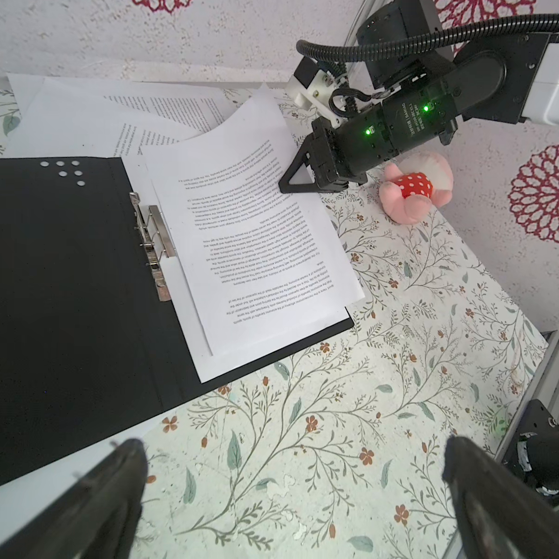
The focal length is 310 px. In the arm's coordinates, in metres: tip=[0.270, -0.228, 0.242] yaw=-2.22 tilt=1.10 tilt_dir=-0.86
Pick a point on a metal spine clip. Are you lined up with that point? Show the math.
Metal spine clip: at (148, 222)
Spot straight below the gripper: (194, 486)
Error right in the picture ≈ -0.100 m
Error up in the picture ≈ 0.254 m
Picture right, in the arm's axes = (cos(yaw), sin(yaw)) = (cos(-2.22), sin(-2.22)) = (-0.605, -0.797)
Picture up, in the arm's axes = (-sin(yaw), cos(yaw)) = (0.797, -0.605)
Move = error right · picture right + error up · picture up = -0.100 · (-0.605, -0.797) + 0.254 · (0.797, -0.605) = (0.263, -0.074) m
Goal = tip + move = (0.270, -0.228) + (0.263, -0.074) = (0.533, -0.302) m
Length of the move = √(0.263² + (-0.074)²) = 0.273 m
Lined up (within 0.02 m)? 0.273 ≥ 0.02, so no
